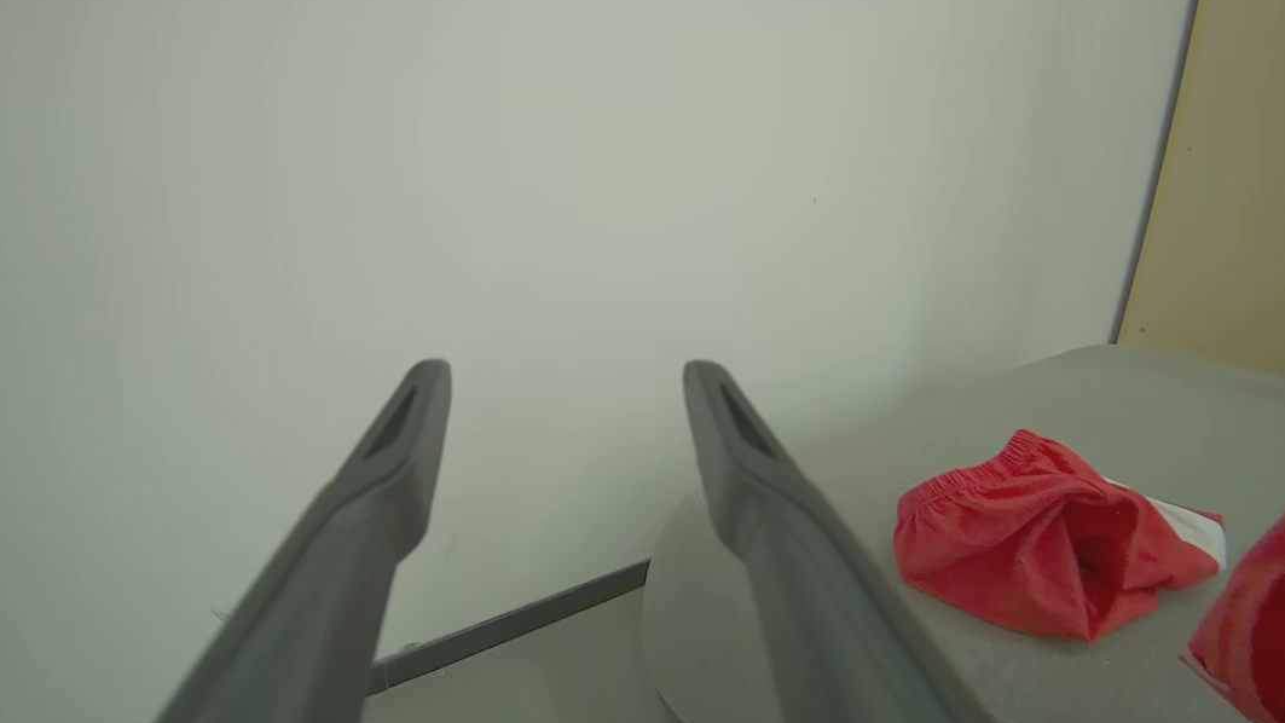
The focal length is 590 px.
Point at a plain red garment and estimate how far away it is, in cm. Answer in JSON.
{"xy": [1031, 542], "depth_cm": 39.0}
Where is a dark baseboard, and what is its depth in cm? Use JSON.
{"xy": [418, 659], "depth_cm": 81.5}
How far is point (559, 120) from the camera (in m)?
0.725
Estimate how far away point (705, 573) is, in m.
0.582
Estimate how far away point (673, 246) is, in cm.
85.9
